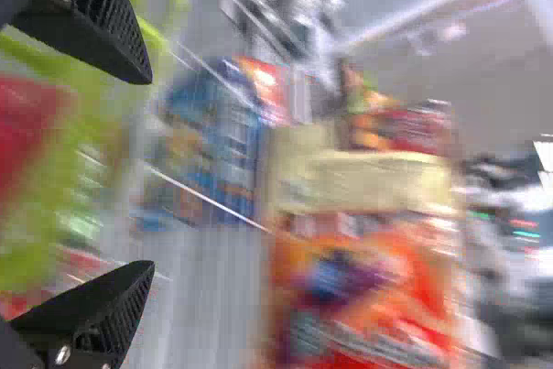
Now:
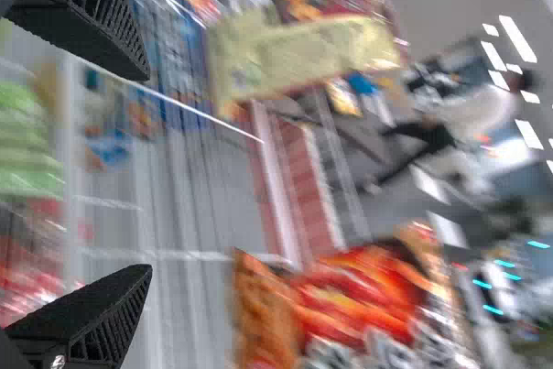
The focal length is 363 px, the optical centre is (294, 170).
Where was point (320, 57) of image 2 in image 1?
[379, 189]
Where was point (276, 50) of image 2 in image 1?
[332, 173]
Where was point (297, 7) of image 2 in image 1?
[360, 134]
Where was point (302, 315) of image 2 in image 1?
out of view
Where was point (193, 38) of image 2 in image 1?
[256, 134]
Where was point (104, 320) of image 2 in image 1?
on the gripper
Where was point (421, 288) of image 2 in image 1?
out of view
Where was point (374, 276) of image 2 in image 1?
out of view
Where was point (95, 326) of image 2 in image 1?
on the gripper
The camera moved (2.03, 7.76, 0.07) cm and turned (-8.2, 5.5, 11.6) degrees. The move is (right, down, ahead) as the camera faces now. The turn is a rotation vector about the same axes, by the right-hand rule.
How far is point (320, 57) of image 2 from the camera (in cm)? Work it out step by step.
In image 1: (379, 189)
Lens distortion: small
With the camera's turn undone = (379, 189) rotated by (8.2, -5.5, -11.6) degrees = (340, 124)
Shift in y = 124 - 57 = 67 px
Pixels from centre = 124 - 170 = -46 px
Depth = (focal length * move down - pixels from centre * move ahead) / shift = (363 * 7.76 - (-46) * 0.07) / 67 = (2816.88 - (-3.22)) / 67 = 2820.1 / 67 = 42.1 cm
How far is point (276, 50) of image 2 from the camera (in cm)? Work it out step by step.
In image 1: (332, 173)
Lens distortion: small
With the camera's turn undone = (332, 173) rotated by (8.2, -5.5, -11.6) degrees = (292, 117)
Shift in y = 117 - 50 = 67 px
Pixels from centre = 117 - 170 = -53 px
Depth = (focal length * move down - pixels from centre * move ahead) / shift = (363 * 7.76 - (-53) * 0.07) / 67 = (2816.88 - (-3.71)) / 67 = 2820.59 / 67 = 42.1 cm
